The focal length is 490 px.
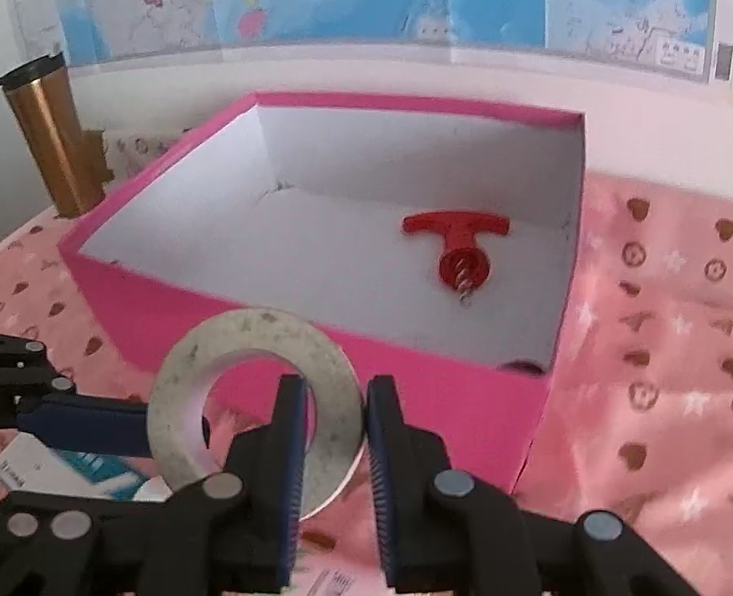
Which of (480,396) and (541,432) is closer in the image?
(480,396)

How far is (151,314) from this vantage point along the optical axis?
255mm

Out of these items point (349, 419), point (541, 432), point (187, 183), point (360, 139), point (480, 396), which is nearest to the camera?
point (349, 419)

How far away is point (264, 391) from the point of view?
25.4 cm

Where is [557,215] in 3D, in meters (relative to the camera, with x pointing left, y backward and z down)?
(-0.153, -0.367, -0.064)

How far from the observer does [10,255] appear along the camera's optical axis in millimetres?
446

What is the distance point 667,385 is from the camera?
259mm

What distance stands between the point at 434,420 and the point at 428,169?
0.808 feet

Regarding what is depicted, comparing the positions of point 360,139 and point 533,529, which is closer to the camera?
point 533,529

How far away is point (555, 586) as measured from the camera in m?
0.066

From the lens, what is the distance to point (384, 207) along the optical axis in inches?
16.92

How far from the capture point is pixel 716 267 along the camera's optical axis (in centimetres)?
32.3

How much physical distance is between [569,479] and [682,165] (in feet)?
0.856

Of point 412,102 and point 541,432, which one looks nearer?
point 541,432

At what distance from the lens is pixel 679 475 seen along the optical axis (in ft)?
0.711

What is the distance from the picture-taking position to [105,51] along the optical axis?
1.678ft

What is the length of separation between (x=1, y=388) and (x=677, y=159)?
16.98 inches

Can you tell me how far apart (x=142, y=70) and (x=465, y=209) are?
418 millimetres

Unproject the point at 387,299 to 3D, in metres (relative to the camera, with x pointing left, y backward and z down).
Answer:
(-0.014, -0.344, 0.001)

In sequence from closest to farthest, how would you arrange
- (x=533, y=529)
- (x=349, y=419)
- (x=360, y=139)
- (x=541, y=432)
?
1. (x=533, y=529)
2. (x=349, y=419)
3. (x=541, y=432)
4. (x=360, y=139)

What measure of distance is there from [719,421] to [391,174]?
0.318 metres

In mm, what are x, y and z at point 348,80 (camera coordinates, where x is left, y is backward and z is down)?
(15, -411, -194)

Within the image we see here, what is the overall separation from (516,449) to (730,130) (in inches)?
11.72
